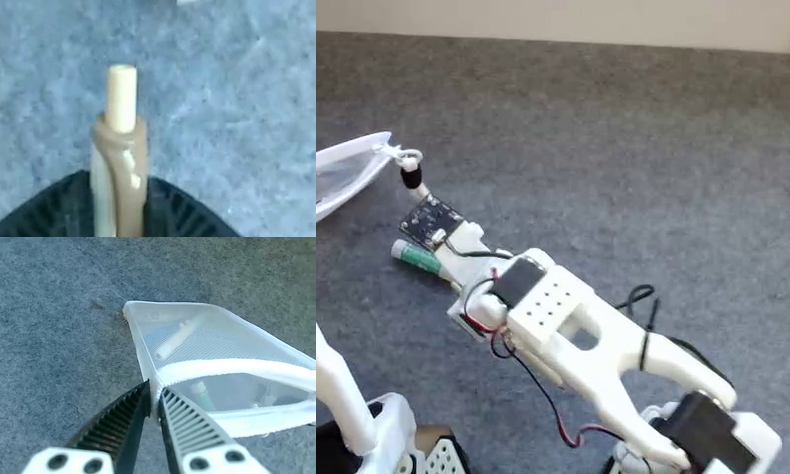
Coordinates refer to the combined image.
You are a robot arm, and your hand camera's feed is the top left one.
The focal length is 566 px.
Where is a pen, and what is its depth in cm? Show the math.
Pixel: (117, 141)
Endpoints: (93, 224), (142, 226)
Size in pixels = √((142 - 93)² + (226 - 224)²) = 49 px
Actual size ≈ 1.0 cm
Distance = focal length · actual size / size in pixels = 566 · 1.0 / 49 = 11.6 cm
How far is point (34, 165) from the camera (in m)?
0.18
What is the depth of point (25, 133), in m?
0.18
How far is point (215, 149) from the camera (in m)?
0.18
